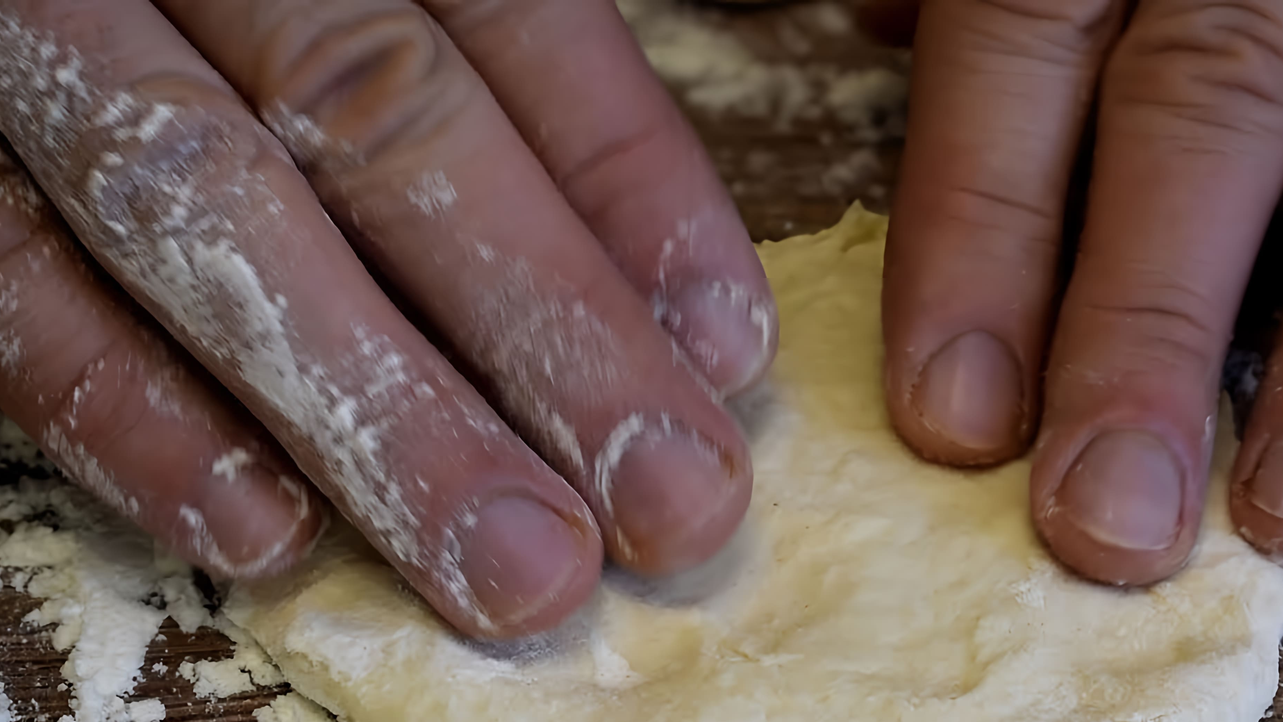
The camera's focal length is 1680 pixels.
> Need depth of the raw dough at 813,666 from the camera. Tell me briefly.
That's 19.1 centimetres.
